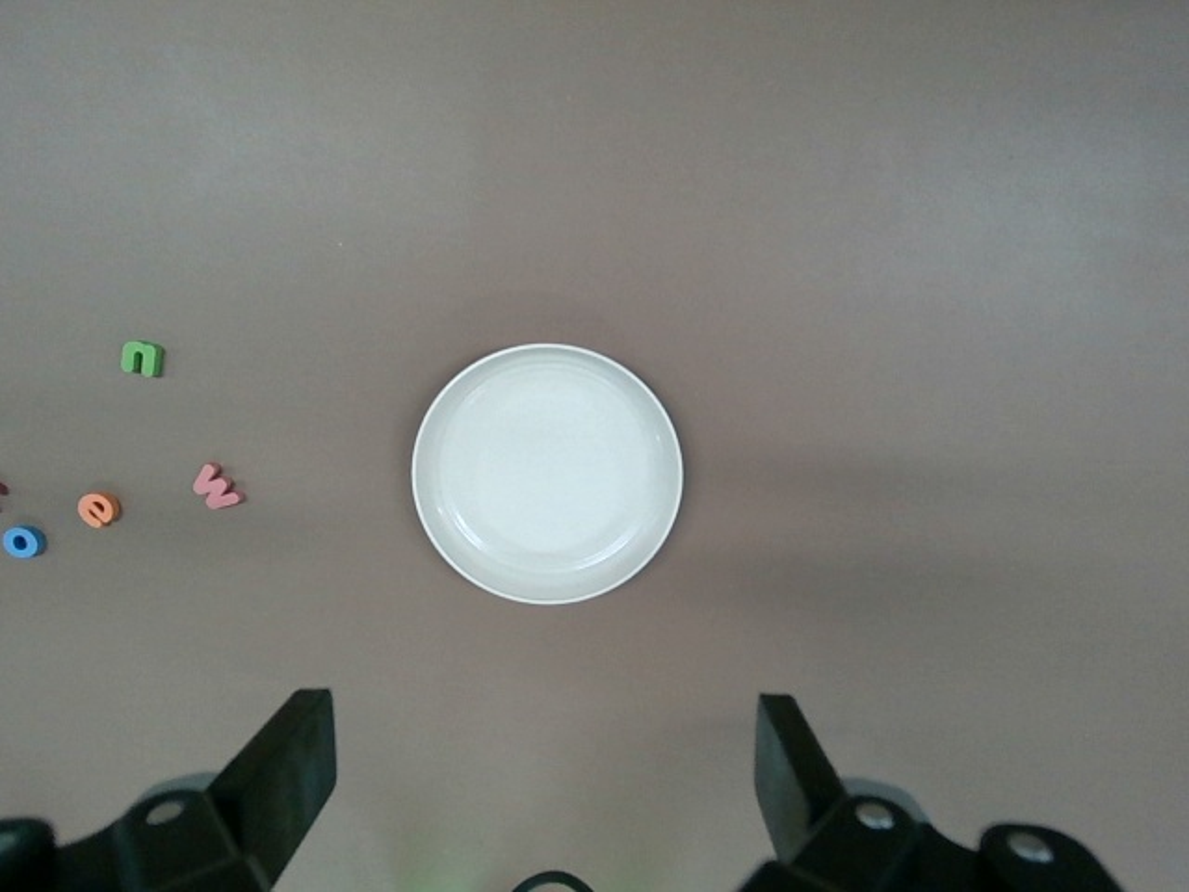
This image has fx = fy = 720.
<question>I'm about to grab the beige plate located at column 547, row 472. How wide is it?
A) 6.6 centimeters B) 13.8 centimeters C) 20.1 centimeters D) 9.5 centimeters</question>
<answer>C) 20.1 centimeters</answer>
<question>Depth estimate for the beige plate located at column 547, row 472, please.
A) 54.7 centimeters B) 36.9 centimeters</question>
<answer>A) 54.7 centimeters</answer>
